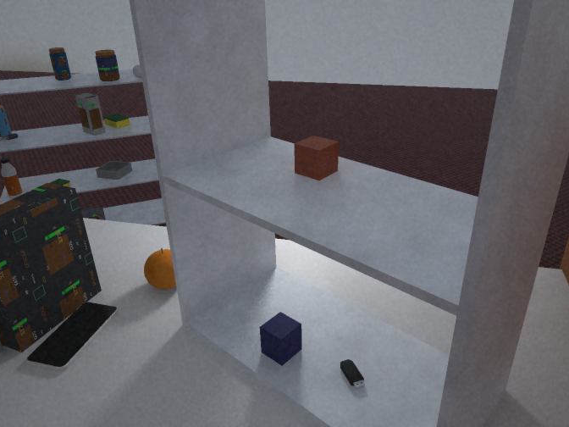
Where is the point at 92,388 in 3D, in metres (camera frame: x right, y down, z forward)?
(-0.266, 0.243, 0.668)

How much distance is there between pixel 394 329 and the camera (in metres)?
0.736

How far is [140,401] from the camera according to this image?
646 millimetres

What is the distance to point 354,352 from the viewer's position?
27.44 inches

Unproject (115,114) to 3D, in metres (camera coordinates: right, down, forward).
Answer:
(-0.812, -0.475, 2.311)

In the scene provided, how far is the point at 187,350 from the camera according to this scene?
0.727 meters

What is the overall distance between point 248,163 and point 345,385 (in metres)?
0.335

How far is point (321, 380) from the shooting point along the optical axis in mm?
651

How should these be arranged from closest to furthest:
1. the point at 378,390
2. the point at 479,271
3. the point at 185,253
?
the point at 479,271, the point at 378,390, the point at 185,253

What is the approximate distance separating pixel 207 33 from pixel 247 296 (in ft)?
1.404

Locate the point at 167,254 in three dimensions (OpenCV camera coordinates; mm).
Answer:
(-207, 73, 844)

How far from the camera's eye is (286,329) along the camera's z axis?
2.209 ft

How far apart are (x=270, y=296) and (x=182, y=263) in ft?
0.575

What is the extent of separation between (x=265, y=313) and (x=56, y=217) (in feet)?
1.186

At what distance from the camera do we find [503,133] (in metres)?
0.312

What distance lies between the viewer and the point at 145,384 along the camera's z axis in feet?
2.203

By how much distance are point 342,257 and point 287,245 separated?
0.527 metres

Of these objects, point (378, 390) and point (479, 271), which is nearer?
point (479, 271)

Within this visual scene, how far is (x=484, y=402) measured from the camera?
551mm

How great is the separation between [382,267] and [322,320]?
34.4 centimetres

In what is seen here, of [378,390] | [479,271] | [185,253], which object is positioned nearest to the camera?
[479,271]
